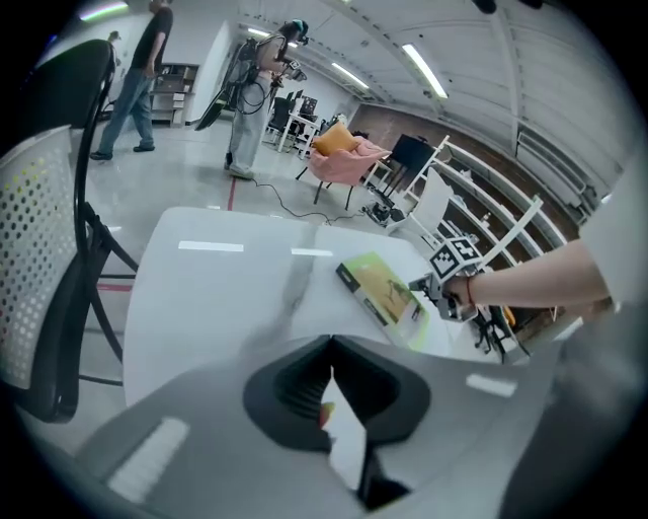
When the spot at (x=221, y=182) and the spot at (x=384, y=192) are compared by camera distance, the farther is the spot at (x=384, y=192).
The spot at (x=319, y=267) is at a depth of 33 cm.
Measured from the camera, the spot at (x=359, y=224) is 176 cm away.
